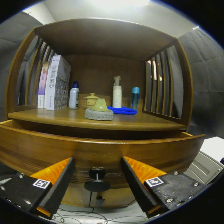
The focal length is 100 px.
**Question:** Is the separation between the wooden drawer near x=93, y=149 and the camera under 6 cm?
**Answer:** no

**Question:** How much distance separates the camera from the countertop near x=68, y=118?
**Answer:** 23.4 cm

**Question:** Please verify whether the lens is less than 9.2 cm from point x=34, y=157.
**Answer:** no

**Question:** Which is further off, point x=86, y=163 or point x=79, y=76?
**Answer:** point x=79, y=76

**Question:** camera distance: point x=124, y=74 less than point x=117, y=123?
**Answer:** no

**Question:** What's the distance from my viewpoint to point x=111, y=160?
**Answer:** 14.3 cm

